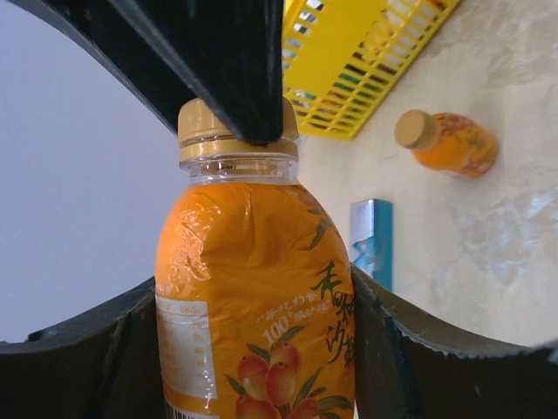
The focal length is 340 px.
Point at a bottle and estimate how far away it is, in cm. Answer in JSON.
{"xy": [255, 296], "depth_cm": 9.2}
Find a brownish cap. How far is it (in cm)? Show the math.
Pixel: (417, 128)
Edge pixels: (397, 123), (438, 137)
Size in the image = √((438 - 397)² + (137 - 123)²) = 43 px
Actual size ≈ 4.4 cm
Distance = focal length · actual size / size in the image = 340 · 4.4 / 43 = 34.8 cm
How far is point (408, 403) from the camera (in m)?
0.071
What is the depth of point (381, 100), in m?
0.560
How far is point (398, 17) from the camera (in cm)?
44.3
